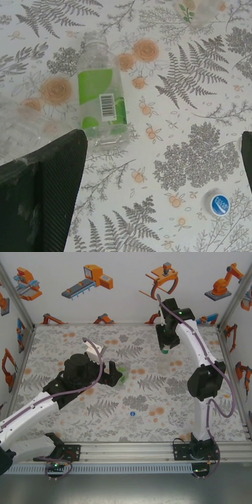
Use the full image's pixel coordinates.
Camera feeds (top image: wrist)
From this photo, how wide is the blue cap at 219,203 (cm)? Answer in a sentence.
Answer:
From the image, the width of the blue cap at 219,203 is estimated at 2.8 centimetres.
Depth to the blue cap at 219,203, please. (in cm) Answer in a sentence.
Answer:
From the lens, the blue cap at 219,203 is about 36.0 centimetres away.
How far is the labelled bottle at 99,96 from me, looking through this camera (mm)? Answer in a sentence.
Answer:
Seen from the camera, the labelled bottle at 99,96 lies at a depth of 325 millimetres.
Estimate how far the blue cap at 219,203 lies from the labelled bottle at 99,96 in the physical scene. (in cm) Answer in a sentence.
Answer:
The labelled bottle at 99,96 and the blue cap at 219,203 sit about 20.9 centimetres from each other.
